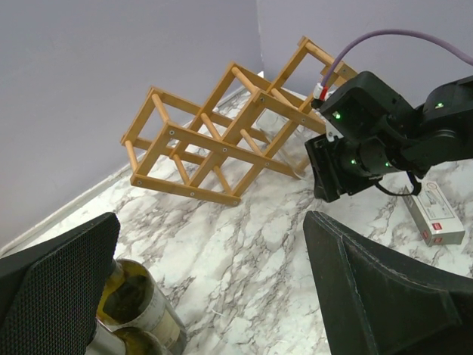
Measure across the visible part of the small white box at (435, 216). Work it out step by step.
Actual span ~ 6.4 cm
Opposite edges: (418, 227), (451, 206)
Apparent span = sqrt((451 - 418)**2 + (227 - 206)**2) = 39 px
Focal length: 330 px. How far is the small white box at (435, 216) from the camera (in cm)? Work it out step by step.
Distance = focal length * actual span / apparent span = 330 * 6.4 / 39 = 54.2 cm
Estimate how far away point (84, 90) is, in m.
0.659
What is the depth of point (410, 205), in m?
0.594
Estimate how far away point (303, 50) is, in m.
0.616
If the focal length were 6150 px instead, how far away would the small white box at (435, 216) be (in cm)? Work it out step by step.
Distance = focal length * actual span / apparent span = 6150 * 6.4 / 39 = 1009.2 cm
